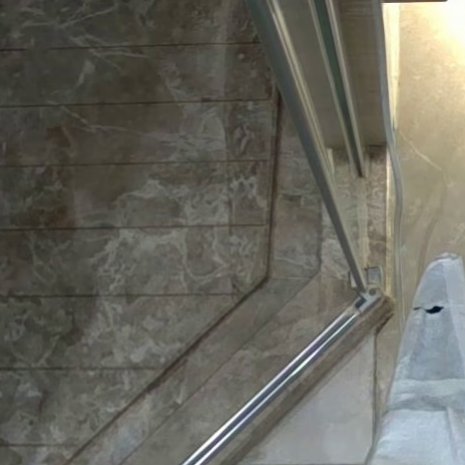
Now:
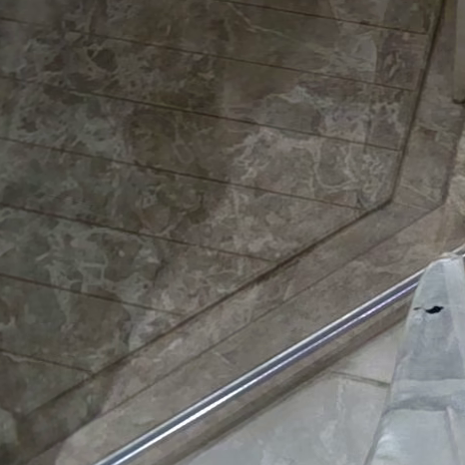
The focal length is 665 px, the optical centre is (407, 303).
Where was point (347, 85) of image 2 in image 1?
[200, 168]
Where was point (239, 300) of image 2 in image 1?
[134, 414]
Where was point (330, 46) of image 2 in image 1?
[175, 131]
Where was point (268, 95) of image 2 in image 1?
[121, 195]
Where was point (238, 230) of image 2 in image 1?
[117, 342]
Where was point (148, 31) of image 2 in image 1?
out of view
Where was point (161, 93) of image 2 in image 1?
[8, 216]
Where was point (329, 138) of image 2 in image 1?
[192, 227]
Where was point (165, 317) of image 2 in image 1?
[58, 451]
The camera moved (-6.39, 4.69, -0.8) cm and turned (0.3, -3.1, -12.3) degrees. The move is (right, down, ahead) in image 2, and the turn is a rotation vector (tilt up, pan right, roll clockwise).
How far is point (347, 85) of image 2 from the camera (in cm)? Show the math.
Same point in image 1: (200, 168)
Lens distortion: small
Corrected for the turn = (200, 168) rotated by (-0.3, 3.1, 12.3) degrees = (271, 137)
Parallax in x = 271 - 347 = -76 px
Pixels from centre = 271 - 407 = -136 px
Depth = (focal length * move right - pixels from centre * move ahead) / parallax = (665 * (-6.39) - (-136) * (-0.8)) / (-76) = (-4249.35 - 108.8) / (-76) = -4358.15 / (-76) = 57.3 cm
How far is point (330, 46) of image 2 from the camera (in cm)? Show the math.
Same point in image 1: (175, 131)
Lens distortion: small
Corrected for the turn = (175, 131) rotated by (-0.3, 3.1, 12.3) degrees = (255, 96)
Parallax in x = 255 - 330 = -75 px
Pixels from centre = 255 - 407 = -152 px
Depth = (focal length * move right - pixels from centre * move ahead) / parallax = (665 * (-6.39) - (-152) * (-0.8)) / (-75) = (-4249.35 - 121.6) / (-75) = -4370.95 / (-75) = 58.3 cm
